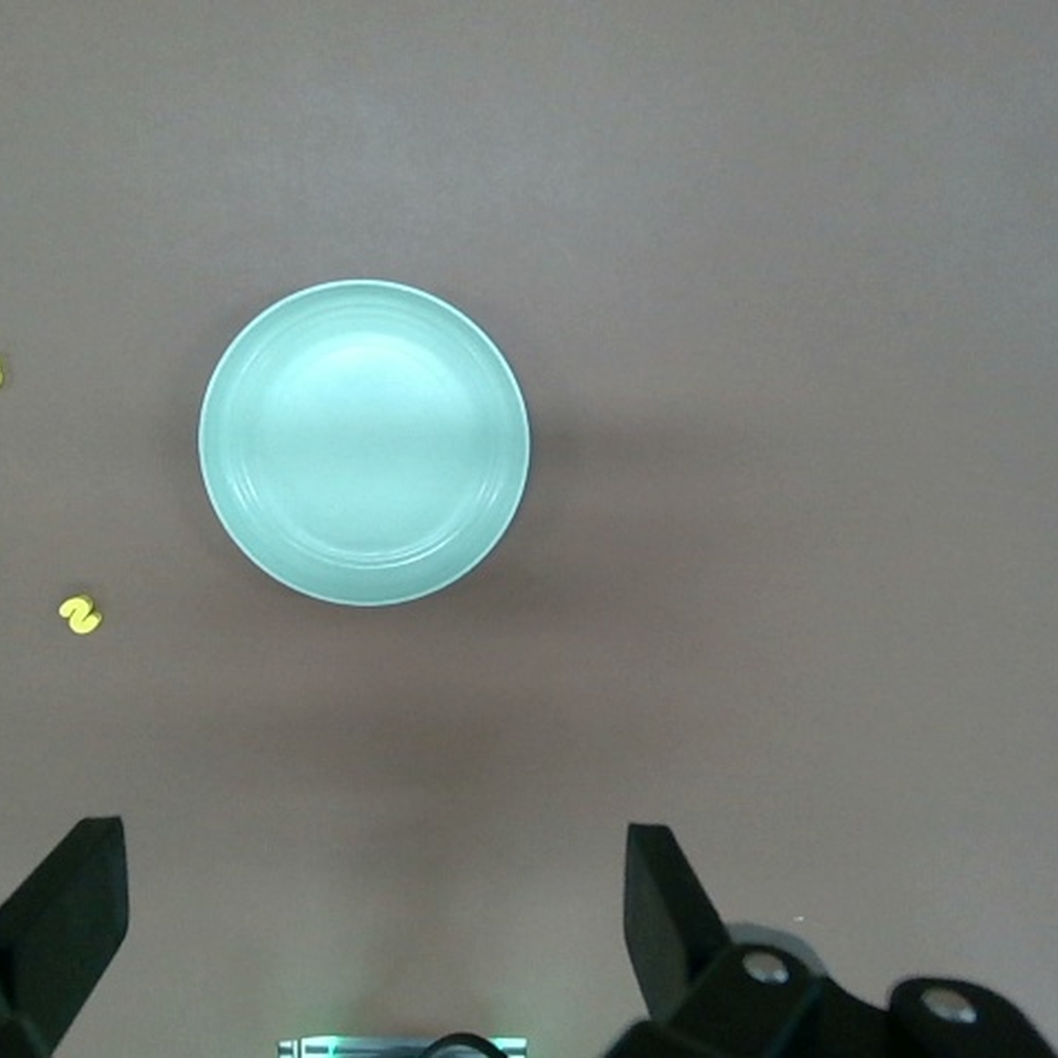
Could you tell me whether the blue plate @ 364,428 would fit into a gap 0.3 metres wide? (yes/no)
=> Yes
